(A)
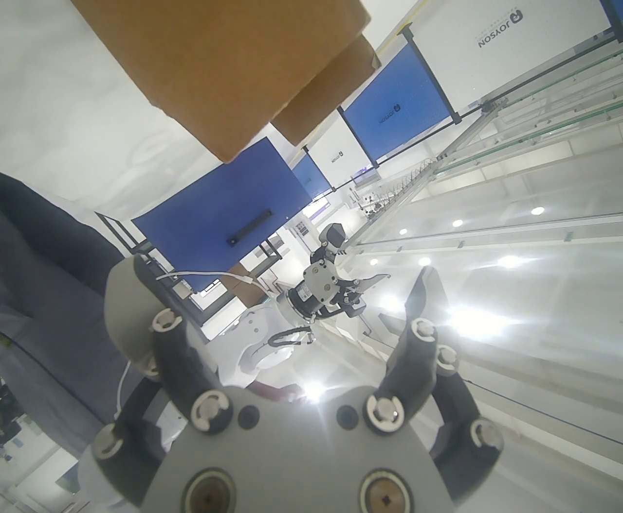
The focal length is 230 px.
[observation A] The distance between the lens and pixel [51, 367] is seventeen inches.
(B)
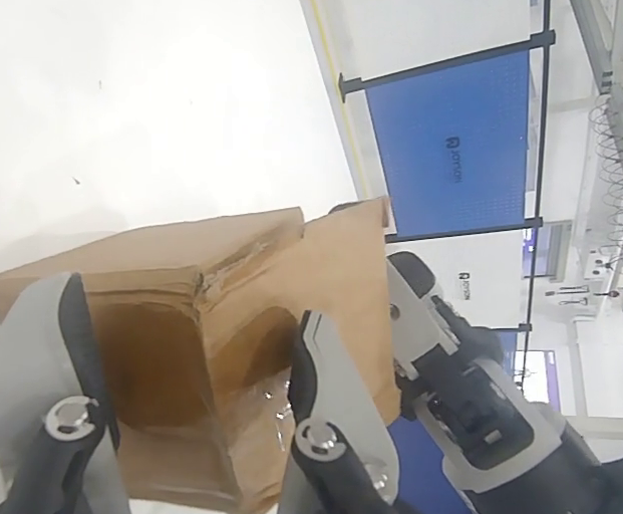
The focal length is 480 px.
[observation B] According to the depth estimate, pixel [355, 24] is one hundred twenty-four inches from the camera.
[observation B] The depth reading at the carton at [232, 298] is five inches.
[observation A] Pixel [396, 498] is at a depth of two inches.
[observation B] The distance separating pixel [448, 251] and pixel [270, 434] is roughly one hundred seventy-four inches.
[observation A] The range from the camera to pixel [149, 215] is twenty inches.
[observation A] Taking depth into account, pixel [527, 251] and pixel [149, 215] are two hundred twenty-one inches apart.
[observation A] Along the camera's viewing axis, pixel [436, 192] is two hundred fifty-five inches out.
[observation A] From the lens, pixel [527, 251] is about one hundred fifty-seven inches away.
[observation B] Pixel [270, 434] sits five inches from the camera.
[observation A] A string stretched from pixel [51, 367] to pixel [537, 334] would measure two hundred twenty-three inches.
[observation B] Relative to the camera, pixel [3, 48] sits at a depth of six inches.
